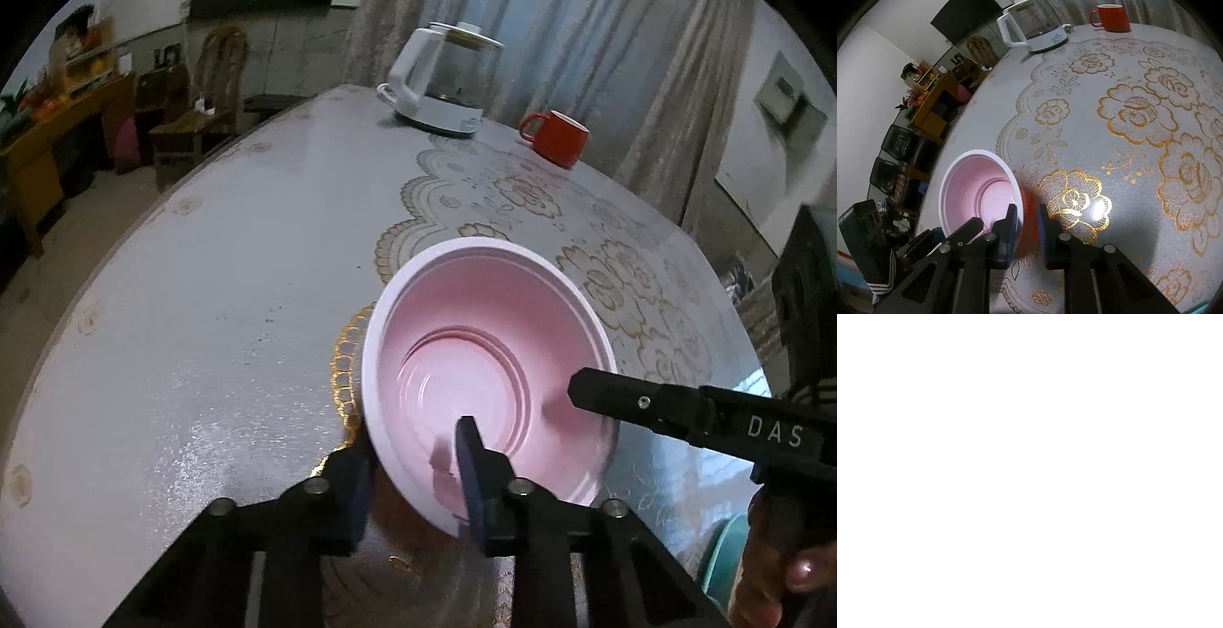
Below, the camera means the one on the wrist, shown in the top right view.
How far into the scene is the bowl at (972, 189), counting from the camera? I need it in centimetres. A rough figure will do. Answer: The bowl at (972, 189) sits about 17 centimetres away.
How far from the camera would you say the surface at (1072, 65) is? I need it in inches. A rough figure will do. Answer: 9 inches or so.
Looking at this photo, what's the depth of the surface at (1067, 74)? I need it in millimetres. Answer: Around 228 millimetres.
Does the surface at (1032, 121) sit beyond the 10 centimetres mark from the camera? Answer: Yes.
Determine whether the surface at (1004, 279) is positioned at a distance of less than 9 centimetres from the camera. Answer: No.
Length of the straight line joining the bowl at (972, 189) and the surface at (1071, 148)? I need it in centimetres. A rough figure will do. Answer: That's roughly 13 centimetres.
